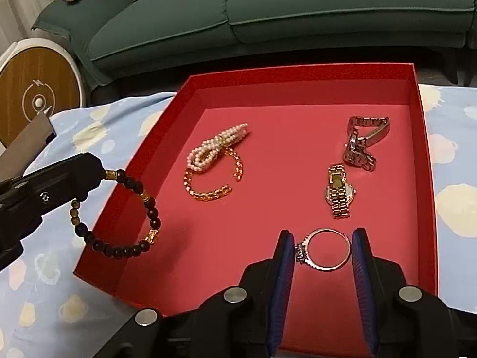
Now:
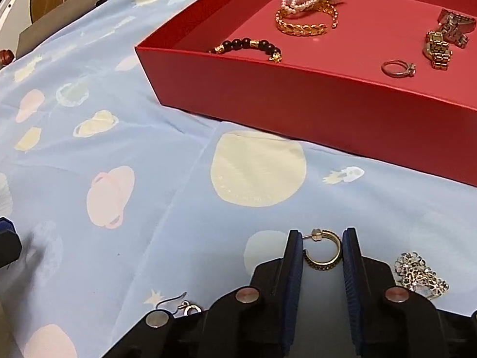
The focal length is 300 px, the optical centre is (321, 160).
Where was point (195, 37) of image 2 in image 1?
[119, 232]
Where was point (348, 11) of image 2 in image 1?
[255, 145]
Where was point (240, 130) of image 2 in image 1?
hidden
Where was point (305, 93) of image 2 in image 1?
hidden
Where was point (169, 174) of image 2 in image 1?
out of view
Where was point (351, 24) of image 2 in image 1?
[256, 169]
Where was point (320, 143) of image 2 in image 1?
hidden
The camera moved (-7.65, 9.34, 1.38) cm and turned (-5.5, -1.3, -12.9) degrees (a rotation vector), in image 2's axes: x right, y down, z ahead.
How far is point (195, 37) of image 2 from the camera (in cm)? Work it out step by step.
Same point in image 1: (119, 232)
Lens distortion: too large to triangulate
Estimated depth ≈ 19.6 cm
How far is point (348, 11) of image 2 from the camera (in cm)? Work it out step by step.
Same point in image 1: (255, 145)
Lens distortion: too large to triangulate
Estimated depth ≈ 26.5 cm
